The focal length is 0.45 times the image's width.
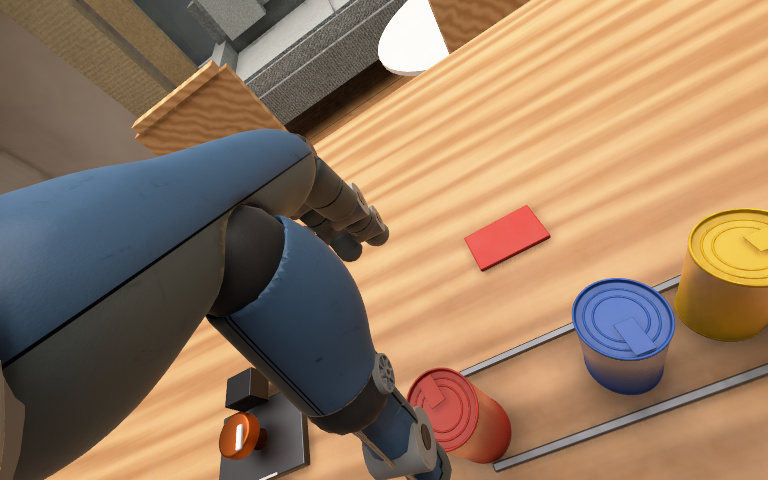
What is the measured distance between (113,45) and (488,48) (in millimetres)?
2897

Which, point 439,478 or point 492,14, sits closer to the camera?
point 439,478

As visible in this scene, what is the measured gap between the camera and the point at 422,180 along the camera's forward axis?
59.7 cm

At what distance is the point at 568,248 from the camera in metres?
0.413

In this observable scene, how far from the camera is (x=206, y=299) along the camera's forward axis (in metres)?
0.095

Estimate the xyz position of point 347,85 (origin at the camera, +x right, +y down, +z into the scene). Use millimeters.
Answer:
(-280, -1186, 2731)

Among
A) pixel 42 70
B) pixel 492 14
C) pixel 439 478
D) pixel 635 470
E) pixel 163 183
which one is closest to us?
pixel 163 183

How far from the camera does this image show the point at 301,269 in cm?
11.7

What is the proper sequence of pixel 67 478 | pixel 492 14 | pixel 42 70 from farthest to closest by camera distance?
pixel 42 70 → pixel 492 14 → pixel 67 478

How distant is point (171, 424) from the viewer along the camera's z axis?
581 millimetres

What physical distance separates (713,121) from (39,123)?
422.9 centimetres

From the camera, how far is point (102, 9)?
235.2cm

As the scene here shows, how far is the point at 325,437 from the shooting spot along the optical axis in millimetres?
436

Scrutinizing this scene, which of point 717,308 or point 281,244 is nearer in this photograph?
point 281,244

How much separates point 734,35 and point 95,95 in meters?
3.851

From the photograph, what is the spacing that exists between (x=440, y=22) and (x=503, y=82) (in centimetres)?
70.1

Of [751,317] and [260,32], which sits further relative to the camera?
[260,32]

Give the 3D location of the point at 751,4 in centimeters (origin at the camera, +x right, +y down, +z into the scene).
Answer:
(48.2, -30.9, 46.7)

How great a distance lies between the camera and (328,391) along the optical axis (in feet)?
0.428

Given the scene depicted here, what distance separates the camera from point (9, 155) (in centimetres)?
308.9

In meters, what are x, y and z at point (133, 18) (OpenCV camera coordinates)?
(-1.705, -1.507, 2.421)

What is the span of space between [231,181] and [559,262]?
38.9 cm

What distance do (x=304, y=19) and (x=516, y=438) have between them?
253.6 centimetres
